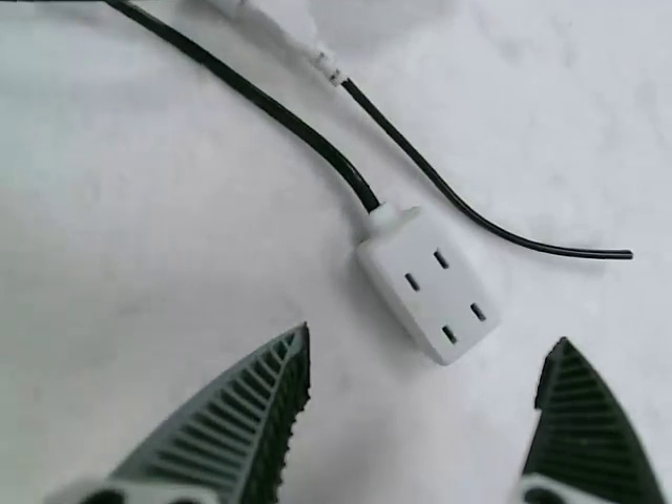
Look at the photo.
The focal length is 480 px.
- the loose white plug at column 274, row 22 camera depth: 0.154 metres
- the white table at column 125, row 211 camera range: 0.159 metres
- measured depth of the white outlet block at column 429, row 284: 0.163 metres
